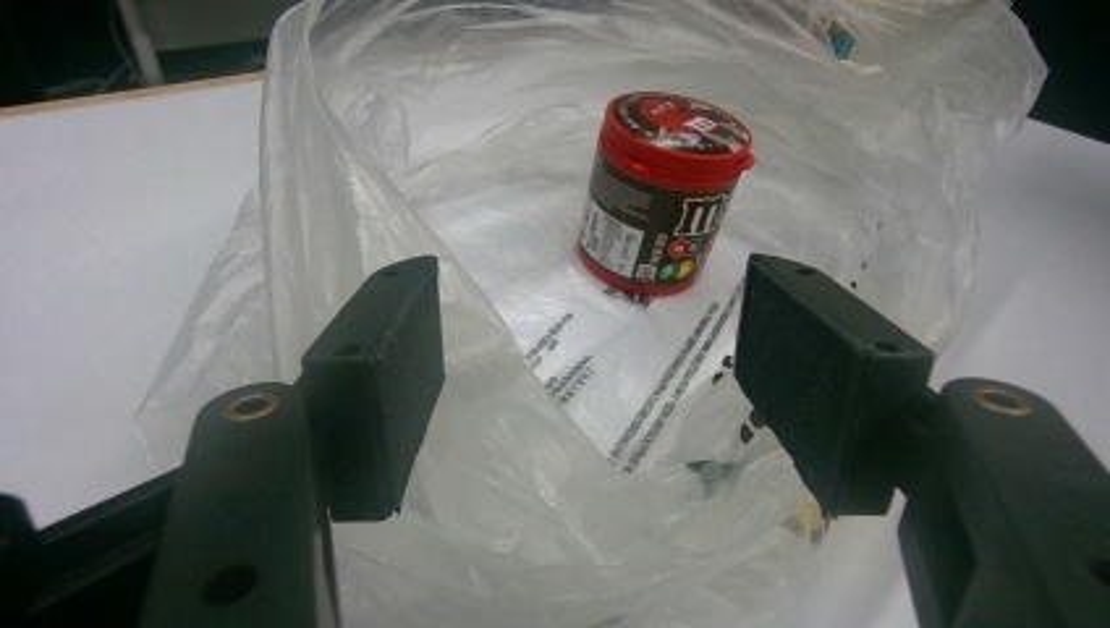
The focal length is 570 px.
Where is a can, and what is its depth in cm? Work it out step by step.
Position in the image: (661, 192)
Edge pixels: (638, 299), (688, 98)
Apparent size = √((688 − 638)² + (299 − 98)²) = 207 px
Physical size ≈ 9.2 cm
Depth = focal length × physical size / apparent size = 570 × 9.2 / 207 = 25.3 cm
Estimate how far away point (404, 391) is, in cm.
8.5
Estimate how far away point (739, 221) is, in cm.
32.3
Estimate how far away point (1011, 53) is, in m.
0.253
